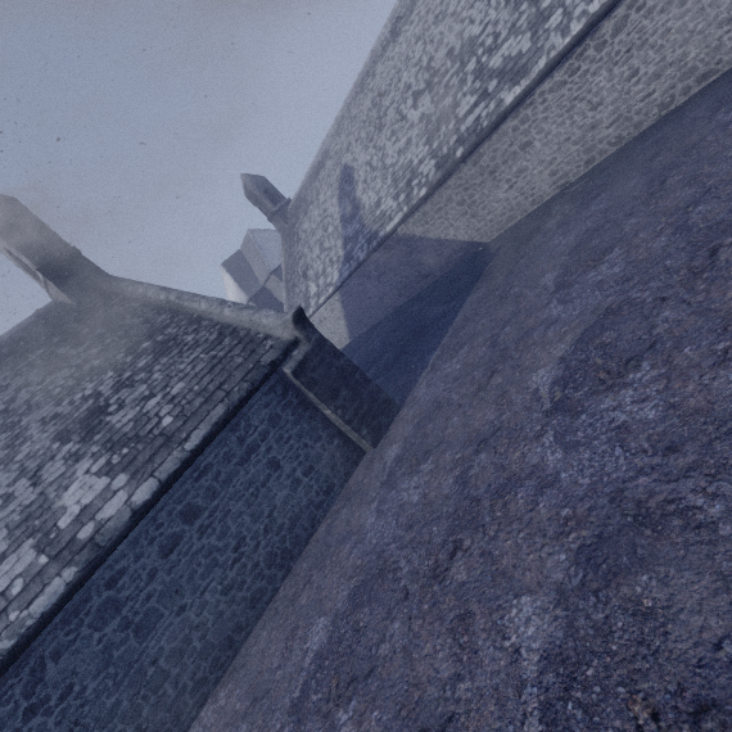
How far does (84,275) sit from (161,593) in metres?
10.2

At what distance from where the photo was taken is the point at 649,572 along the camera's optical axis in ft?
10.2

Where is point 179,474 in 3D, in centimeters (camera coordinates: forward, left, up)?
(722, 331, -189)

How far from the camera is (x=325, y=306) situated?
2352 cm

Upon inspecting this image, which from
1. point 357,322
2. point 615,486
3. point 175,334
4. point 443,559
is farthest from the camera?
point 357,322

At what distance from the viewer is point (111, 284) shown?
1222 cm

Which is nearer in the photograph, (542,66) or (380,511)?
(380,511)

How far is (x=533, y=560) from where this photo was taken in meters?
3.92

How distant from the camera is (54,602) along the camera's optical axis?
5995 millimetres

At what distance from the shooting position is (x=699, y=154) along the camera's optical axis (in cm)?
715

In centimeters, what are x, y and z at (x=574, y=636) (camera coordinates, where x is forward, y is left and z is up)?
(318, -153, -199)

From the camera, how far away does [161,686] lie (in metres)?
6.51

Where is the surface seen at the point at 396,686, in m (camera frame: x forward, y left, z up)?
(4.10, -0.28, -3.07)

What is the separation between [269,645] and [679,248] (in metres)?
8.27

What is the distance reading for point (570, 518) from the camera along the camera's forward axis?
12.9 ft

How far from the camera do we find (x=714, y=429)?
137 inches

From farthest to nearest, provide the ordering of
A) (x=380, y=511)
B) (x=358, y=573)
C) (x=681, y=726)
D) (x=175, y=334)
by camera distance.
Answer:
1. (x=175, y=334)
2. (x=380, y=511)
3. (x=358, y=573)
4. (x=681, y=726)

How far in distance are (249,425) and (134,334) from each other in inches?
184

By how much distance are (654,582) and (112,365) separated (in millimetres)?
10555

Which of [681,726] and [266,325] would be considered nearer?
[681,726]

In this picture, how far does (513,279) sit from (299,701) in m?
8.97

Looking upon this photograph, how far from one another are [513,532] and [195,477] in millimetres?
5585

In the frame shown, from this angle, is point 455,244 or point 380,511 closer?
point 380,511
